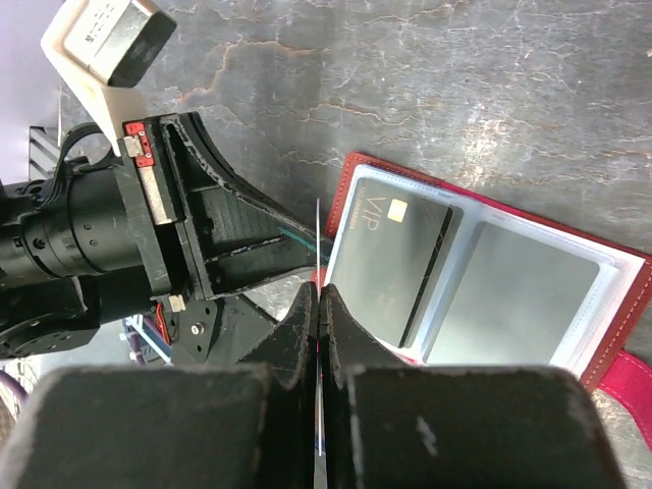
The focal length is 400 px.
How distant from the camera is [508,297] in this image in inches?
7.54

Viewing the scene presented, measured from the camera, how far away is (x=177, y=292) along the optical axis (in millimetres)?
204

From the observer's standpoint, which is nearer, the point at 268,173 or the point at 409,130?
the point at 409,130

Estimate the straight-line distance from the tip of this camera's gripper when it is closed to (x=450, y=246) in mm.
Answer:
87

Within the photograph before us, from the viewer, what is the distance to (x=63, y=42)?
0.172 meters

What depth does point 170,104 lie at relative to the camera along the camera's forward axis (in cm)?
33.7

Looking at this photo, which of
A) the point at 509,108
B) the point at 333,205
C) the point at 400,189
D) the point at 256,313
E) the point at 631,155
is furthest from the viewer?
the point at 256,313

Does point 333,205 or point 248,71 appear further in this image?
point 248,71

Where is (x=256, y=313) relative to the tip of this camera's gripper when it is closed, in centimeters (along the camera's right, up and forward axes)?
(-5.1, -3.5, 16.1)

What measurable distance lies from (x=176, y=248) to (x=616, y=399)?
220mm

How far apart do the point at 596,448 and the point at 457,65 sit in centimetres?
20.2

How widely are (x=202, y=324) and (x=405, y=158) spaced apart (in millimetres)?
224

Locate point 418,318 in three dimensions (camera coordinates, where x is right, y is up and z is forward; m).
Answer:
(0.052, -0.040, 0.219)

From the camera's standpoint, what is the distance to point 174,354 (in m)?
0.379

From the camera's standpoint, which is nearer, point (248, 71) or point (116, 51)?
point (116, 51)

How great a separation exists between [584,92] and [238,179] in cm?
17.3

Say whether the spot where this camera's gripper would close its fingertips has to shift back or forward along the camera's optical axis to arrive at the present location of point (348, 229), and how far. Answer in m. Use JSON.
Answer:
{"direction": "forward", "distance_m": 0.083}

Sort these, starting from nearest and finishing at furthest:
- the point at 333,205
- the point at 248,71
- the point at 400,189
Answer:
the point at 400,189
the point at 333,205
the point at 248,71

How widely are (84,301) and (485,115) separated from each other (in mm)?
294

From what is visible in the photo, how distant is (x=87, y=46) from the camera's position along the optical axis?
174 mm

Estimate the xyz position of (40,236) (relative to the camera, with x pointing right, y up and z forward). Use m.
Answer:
(-0.143, 0.005, 0.199)

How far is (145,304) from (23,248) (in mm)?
161

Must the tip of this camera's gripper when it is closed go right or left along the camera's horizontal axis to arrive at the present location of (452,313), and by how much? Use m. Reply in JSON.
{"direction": "right", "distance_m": 0.069}

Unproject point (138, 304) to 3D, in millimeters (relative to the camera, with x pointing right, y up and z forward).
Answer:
(-162, -50, 345)

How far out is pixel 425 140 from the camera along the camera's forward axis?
212mm

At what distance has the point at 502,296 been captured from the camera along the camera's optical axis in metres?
0.193

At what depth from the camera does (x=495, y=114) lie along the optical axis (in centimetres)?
19.0
